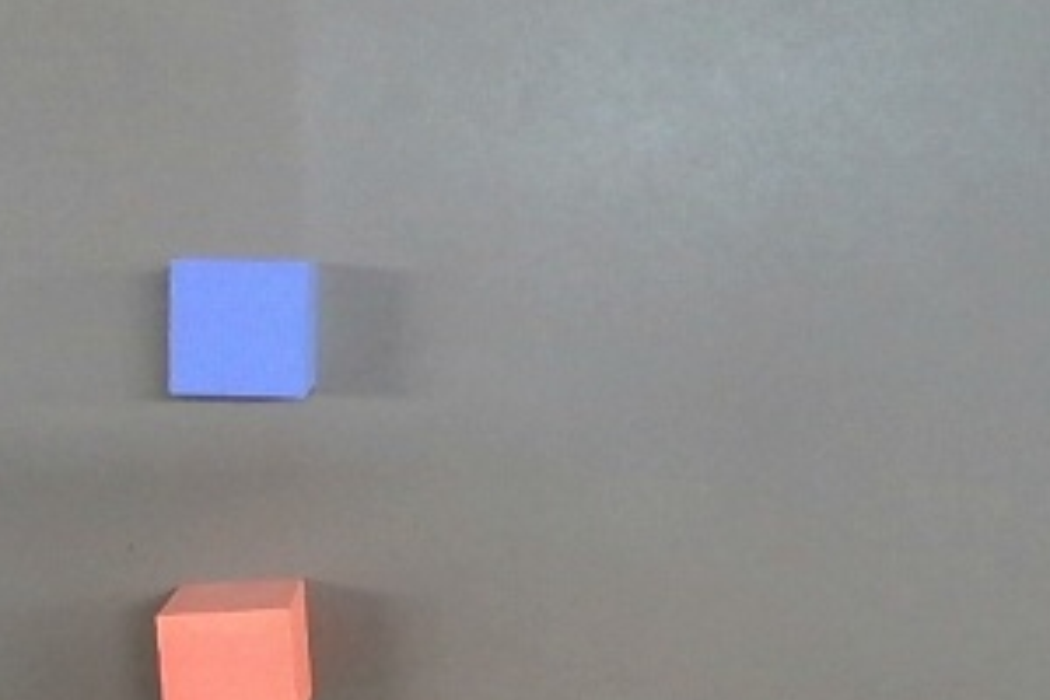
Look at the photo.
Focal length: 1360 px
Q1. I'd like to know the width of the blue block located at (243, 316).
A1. 0.065 metres

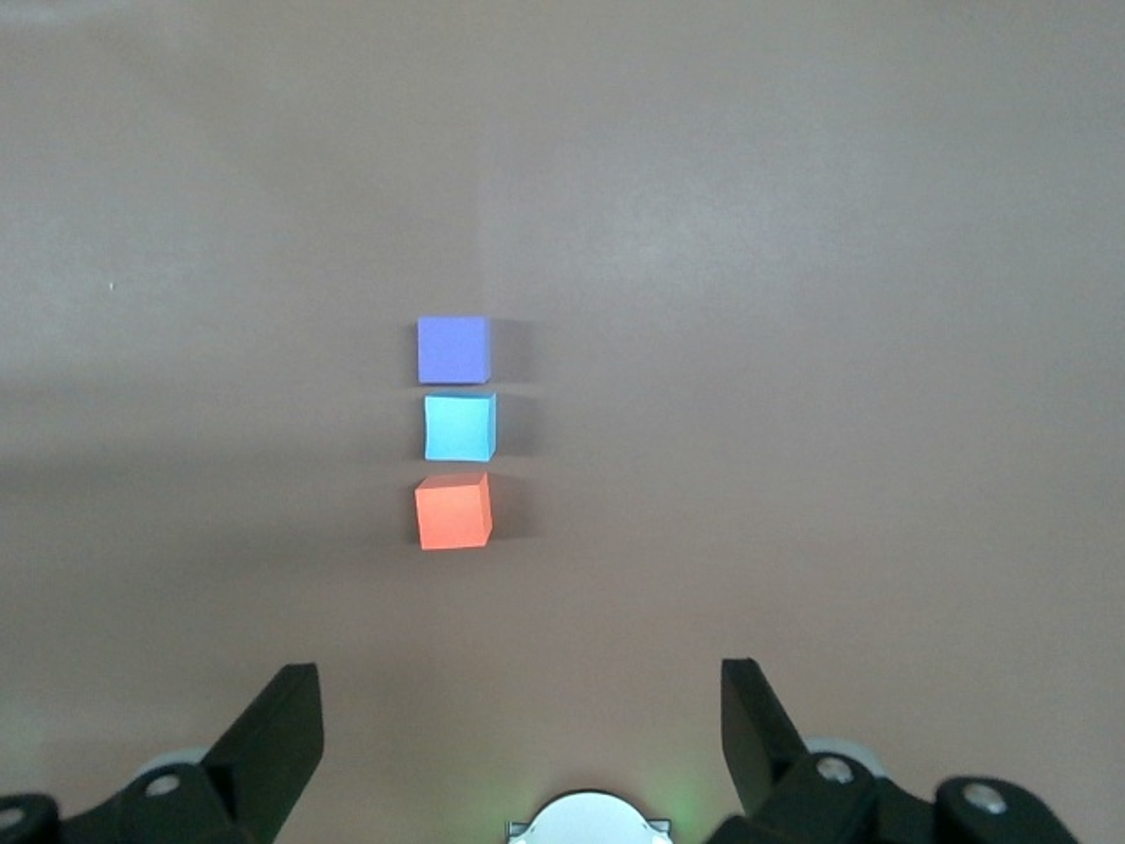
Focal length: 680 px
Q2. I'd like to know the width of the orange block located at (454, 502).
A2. 0.071 metres

